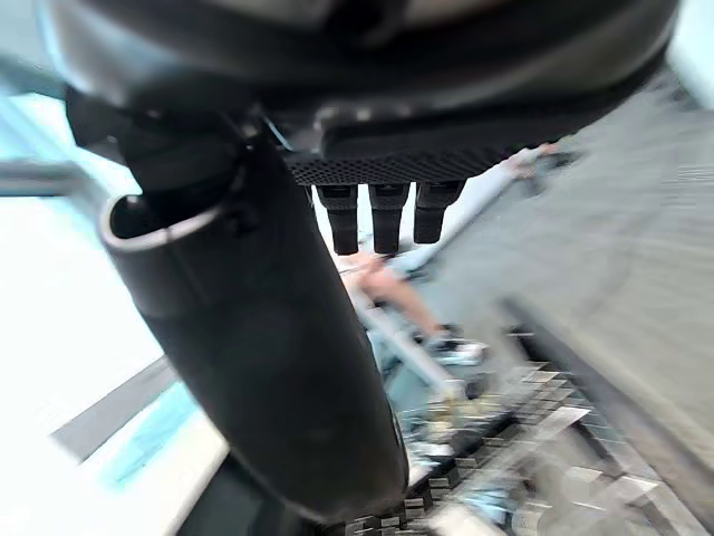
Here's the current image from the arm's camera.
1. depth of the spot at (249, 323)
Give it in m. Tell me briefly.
I'd estimate 0.059 m.
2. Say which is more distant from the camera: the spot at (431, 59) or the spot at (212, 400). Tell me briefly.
The spot at (212, 400) is further.
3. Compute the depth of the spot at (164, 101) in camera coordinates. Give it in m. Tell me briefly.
Approximately 0.046 m.
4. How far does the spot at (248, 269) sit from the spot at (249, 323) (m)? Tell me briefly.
Best guess: 0.010 m.
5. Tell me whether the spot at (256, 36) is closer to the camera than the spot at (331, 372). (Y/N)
Y.
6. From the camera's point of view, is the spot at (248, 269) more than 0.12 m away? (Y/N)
N.
